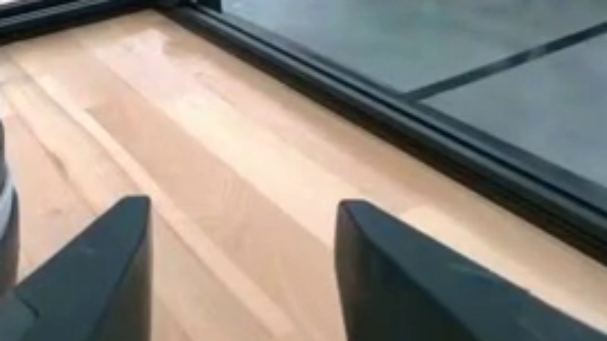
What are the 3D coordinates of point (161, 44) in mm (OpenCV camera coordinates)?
(-135, -119, 679)

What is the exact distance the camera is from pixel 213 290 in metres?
0.377

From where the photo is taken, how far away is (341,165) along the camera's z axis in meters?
0.483

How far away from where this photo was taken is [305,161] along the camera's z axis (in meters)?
0.486

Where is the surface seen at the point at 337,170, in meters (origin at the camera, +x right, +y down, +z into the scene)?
(0.020, -0.001, 0.477)

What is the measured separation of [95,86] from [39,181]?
151 mm

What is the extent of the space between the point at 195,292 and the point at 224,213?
0.073 meters

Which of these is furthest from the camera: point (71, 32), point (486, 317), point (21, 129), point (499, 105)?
point (499, 105)

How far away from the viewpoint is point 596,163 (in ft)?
7.052

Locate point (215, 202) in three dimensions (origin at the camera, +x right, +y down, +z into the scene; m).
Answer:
(-0.054, 0.019, 0.447)

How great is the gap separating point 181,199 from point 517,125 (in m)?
2.035

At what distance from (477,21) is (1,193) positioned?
3052 mm

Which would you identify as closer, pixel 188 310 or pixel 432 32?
pixel 188 310

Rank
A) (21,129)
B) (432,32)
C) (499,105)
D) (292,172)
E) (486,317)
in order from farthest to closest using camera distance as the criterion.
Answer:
(432,32) > (499,105) > (21,129) > (292,172) > (486,317)

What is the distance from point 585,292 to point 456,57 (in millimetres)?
2515

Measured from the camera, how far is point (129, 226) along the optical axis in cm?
9.1

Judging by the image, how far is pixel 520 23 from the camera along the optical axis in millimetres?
3090

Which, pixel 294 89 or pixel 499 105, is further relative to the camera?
pixel 499 105

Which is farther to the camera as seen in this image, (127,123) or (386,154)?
(127,123)

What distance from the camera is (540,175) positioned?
0.436 meters

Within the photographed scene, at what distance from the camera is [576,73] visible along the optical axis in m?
2.666

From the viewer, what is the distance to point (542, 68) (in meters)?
2.712

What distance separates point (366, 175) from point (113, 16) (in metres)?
0.405
